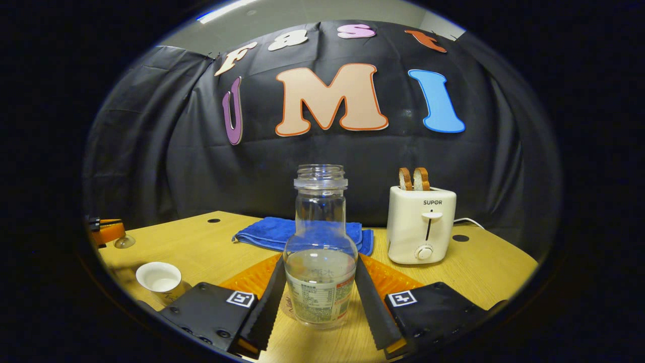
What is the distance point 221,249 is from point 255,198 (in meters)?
0.335

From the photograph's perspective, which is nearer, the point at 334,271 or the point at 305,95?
the point at 334,271

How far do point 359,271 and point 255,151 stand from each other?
0.614 metres

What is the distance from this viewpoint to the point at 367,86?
425 millimetres

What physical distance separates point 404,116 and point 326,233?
0.481 metres

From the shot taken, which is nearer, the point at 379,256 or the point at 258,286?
the point at 258,286

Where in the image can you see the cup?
[159, 279]

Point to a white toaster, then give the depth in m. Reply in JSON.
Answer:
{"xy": [422, 225], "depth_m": 0.240}

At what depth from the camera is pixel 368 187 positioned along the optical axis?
481 millimetres

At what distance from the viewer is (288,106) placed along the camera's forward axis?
1.678 ft

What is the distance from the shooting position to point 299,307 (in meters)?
0.104

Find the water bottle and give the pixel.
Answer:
(321, 252)

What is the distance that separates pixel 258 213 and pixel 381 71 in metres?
0.793

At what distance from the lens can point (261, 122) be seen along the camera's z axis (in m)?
0.566

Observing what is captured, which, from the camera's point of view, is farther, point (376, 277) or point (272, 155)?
point (272, 155)

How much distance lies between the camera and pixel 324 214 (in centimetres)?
10.6

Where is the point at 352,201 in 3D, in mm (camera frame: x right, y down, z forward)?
(93, 57, 503)

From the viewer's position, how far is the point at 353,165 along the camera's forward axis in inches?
18.99

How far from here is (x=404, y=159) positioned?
43.4 cm

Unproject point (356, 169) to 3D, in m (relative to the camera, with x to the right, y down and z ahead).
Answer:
(0.100, -0.055, 0.483)
